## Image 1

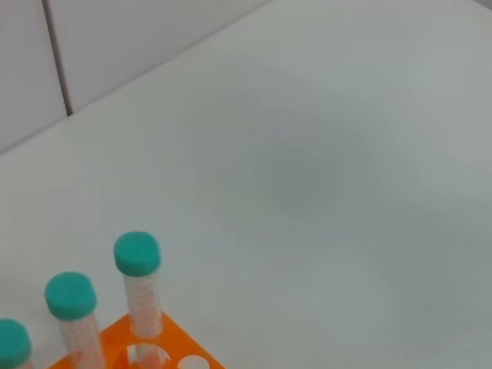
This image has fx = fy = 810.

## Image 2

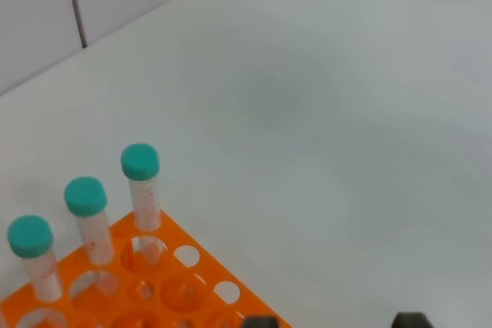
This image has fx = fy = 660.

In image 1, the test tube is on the left.
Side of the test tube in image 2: left.
